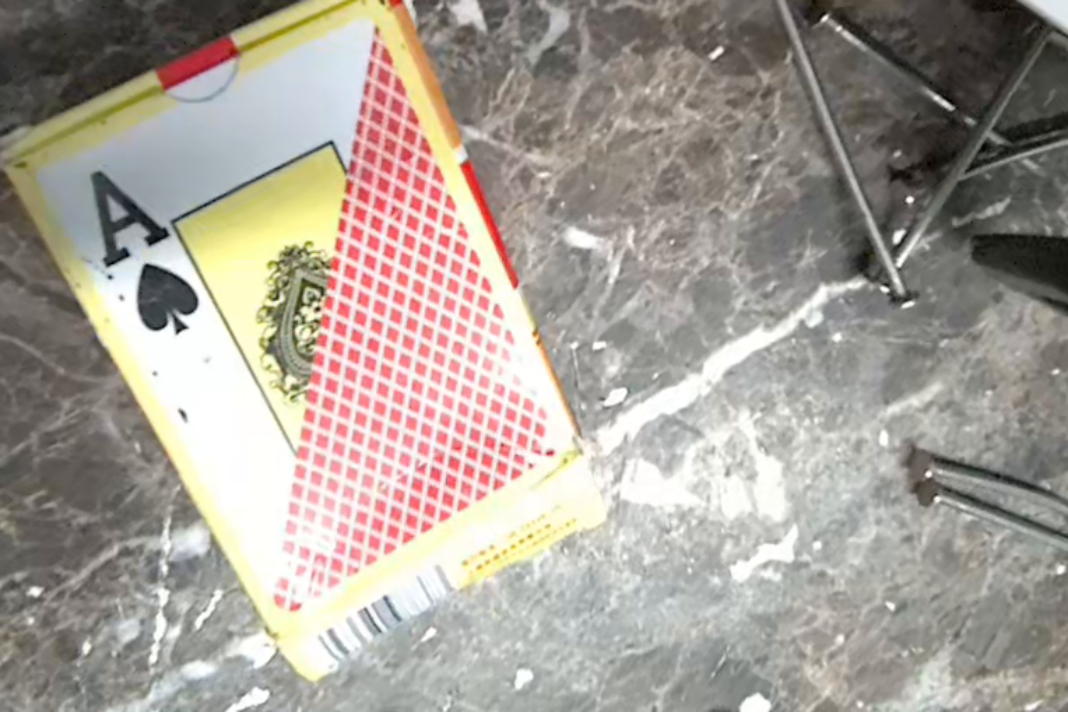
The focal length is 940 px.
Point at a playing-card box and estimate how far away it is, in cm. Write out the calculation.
Location: (253, 199)
Edge pixels: (188, 56), (476, 580)
Apparent size = √((476 - 188)² + (580 - 56)²) = 598 px
Physical size ≈ 10.2 cm
Distance = focal length · physical size / apparent size = 940 · 10.2 / 598 = 16.0 cm
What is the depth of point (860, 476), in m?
0.225
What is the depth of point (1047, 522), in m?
0.245
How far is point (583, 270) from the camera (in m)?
0.196
